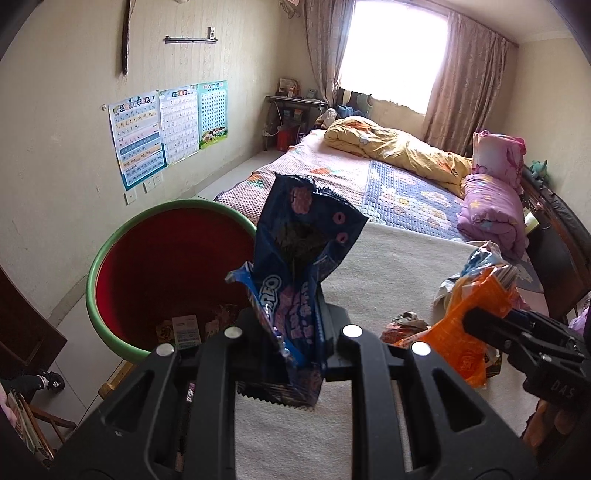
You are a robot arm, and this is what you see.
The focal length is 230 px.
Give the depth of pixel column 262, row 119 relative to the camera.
That's 2.4 m.
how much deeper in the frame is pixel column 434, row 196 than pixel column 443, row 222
0.2 m more distance.
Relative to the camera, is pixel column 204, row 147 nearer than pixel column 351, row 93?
yes
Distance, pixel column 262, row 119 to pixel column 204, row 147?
Around 1.0 m, point to point.
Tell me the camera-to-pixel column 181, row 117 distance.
Pixel column 181, row 117 sits about 1.3 m away.
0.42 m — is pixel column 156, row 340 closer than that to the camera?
yes
